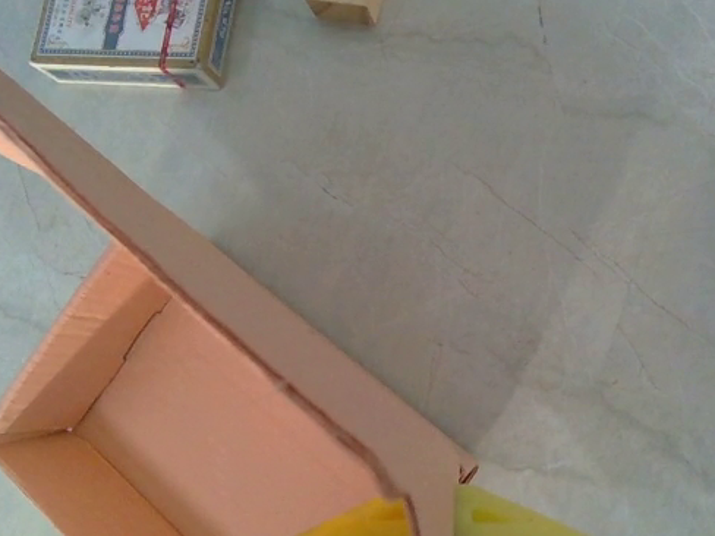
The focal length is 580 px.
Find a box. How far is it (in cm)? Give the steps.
Position in the image: (110, 2)
Edge pixels: (43, 11), (232, 18)
Size in pixels = √((232 - 43)² + (18 - 11)²) = 189 px
Actual size ≈ 8.9 cm
Distance from the camera = focal length · actual size / size in pixels = 580 · 8.9 / 189 = 27.3 cm
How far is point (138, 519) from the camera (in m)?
0.23
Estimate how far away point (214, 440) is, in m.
0.23
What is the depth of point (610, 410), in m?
0.21
